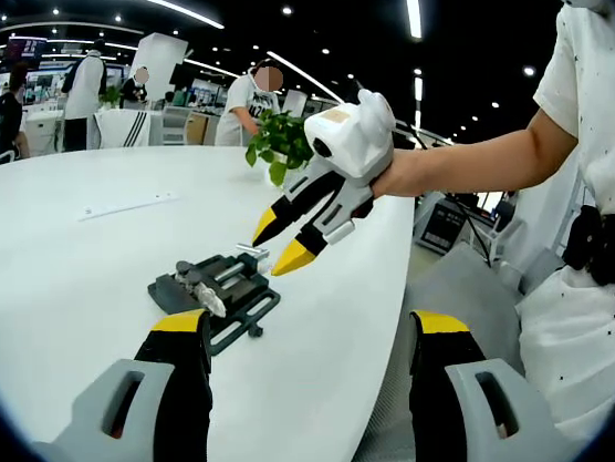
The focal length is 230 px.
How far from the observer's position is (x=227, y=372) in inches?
8.26

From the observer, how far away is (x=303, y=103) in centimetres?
498.7

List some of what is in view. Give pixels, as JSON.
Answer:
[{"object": "white short-sleeved shirt", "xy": [596, 69]}]

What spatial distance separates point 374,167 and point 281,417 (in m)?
0.27

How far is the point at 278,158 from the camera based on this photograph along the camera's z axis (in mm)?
781

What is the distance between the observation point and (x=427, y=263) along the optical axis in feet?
7.70

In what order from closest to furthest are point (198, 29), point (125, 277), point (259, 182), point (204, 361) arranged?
point (204, 361) < point (125, 277) < point (259, 182) < point (198, 29)

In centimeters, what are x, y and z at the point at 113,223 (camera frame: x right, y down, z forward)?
(-38.1, -0.7, 34.4)

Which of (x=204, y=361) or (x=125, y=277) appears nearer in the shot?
(x=204, y=361)

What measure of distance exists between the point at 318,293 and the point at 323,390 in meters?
0.18

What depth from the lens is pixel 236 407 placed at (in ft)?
0.58

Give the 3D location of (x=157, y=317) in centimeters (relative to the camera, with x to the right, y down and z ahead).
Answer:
(-18.5, 11.0, 23.4)

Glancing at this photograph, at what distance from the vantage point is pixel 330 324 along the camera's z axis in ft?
1.08

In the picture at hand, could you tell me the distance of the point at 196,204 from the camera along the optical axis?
54.2 cm

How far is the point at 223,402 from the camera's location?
17.6 cm

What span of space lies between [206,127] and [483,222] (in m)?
4.82

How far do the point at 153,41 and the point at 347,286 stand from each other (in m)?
6.28

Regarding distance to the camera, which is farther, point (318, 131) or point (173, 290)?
point (173, 290)
